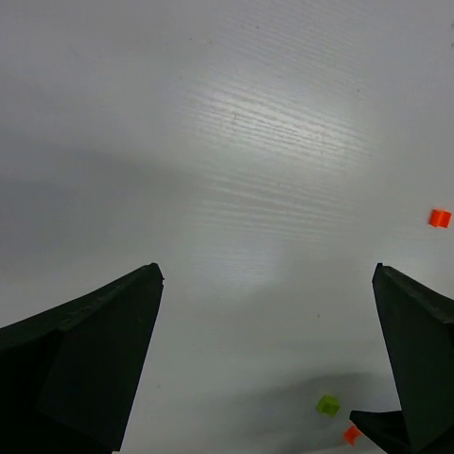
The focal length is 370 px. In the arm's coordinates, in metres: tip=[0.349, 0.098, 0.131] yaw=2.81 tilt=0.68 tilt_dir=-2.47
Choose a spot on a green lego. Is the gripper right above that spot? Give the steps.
Green lego: pixel (328, 406)
Going straight down, the gripper lands at: (201, 205)
Error right in the picture ≈ 0.115 m
Error up in the picture ≈ -0.227 m
Picture right, in the arm's axes = (cos(yaw), sin(yaw)) = (cos(2.81), sin(2.81)) = (-0.946, 0.326)
Picture up, in the arm's axes = (-sin(yaw), cos(yaw)) = (-0.326, -0.946)
Move = error right × picture right + error up × picture up = 0.115 × (-0.946, 0.326) + (-0.227) × (-0.326, -0.946) = (-0.035, 0.252) m
New position = tip + move = (0.349, 0.098) + (-0.035, 0.252) = (0.314, 0.350) m
Length of the move = √((-0.035)² + 0.252²) = 0.254 m
Lined up (within 0.02 m)? 0.254 ≥ 0.02, so no
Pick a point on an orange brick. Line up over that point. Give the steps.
Orange brick: pixel (440, 217)
Going straight down, the gripper lands at: (201, 205)
Error right in the picture ≈ 0.226 m
Error up in the picture ≈ -0.035 m
Picture right, in the arm's axes = (cos(yaw), sin(yaw)) = (cos(2.81), sin(2.81)) = (-0.946, 0.326)
Picture up, in the arm's axes = (-sin(yaw), cos(yaw)) = (-0.326, -0.946)
Move = error right × picture right + error up × picture up = 0.226 × (-0.946, 0.326) + (-0.035) × (-0.326, -0.946) = (-0.202, 0.107) m
New position = tip + move = (0.349, 0.098) + (-0.202, 0.107) = (0.147, 0.205) m
Length of the move = √((-0.202)² + 0.107²) = 0.229 m
Lined up already (within 0.02 m)? 0.229 ≥ 0.02, so no
